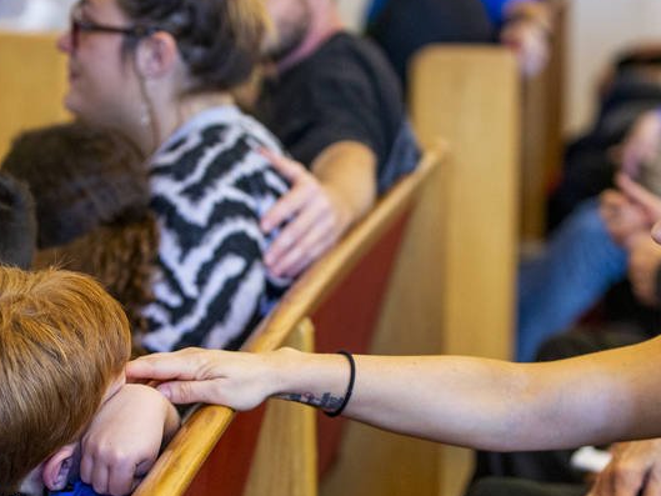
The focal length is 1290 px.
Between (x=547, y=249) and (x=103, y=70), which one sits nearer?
(x=103, y=70)

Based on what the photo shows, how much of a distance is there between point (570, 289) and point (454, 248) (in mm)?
614

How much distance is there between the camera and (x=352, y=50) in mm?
2685

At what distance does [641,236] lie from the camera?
2.72m

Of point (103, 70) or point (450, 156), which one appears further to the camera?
point (450, 156)

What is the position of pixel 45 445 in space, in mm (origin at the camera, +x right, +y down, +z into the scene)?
(-255, 177, 1179)

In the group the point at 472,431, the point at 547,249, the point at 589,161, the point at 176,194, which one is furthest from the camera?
the point at 589,161

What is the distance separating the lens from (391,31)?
4024 millimetres

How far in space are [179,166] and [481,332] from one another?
68.5 inches

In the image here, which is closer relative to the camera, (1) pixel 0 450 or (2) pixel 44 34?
(1) pixel 0 450

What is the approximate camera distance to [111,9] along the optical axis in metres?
2.06

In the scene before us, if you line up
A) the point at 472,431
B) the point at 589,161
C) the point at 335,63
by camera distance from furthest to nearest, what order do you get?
the point at 589,161 > the point at 335,63 > the point at 472,431

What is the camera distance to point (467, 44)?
408cm

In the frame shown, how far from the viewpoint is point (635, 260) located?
2.56 meters

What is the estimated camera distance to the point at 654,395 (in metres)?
1.54

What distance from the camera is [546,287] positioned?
3.96 m

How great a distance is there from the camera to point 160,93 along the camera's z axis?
208 cm

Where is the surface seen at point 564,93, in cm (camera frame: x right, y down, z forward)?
(134, -89, 733)

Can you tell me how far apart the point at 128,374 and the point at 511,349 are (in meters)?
2.56

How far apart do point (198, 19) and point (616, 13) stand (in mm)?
5982

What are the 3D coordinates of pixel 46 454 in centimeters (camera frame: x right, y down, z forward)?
(-26, 19, 119)

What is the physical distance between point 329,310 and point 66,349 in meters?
0.77

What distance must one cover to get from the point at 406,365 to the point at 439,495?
1646mm
